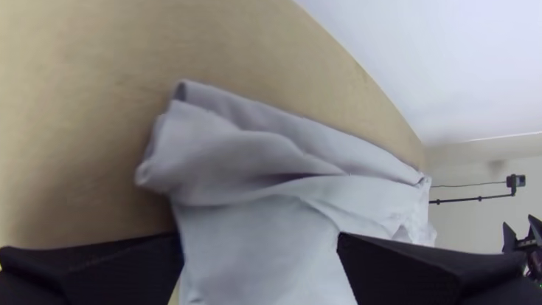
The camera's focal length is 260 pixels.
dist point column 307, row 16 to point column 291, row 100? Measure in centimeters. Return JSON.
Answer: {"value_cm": 10.1}
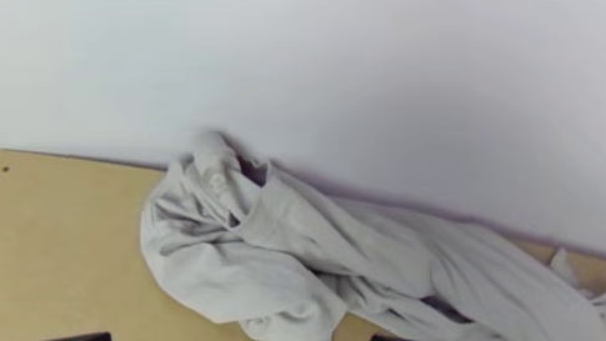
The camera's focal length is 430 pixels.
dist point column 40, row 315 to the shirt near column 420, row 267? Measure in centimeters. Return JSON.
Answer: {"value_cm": 36.4}
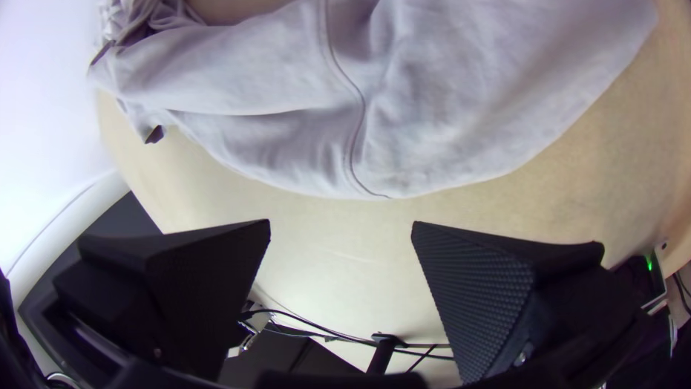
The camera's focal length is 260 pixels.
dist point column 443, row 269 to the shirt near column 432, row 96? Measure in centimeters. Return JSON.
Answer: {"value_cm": 7.5}
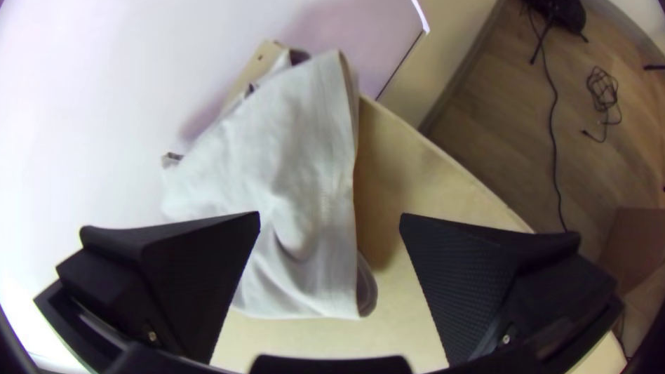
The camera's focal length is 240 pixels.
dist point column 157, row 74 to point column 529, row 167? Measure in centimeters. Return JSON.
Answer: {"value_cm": 107.8}
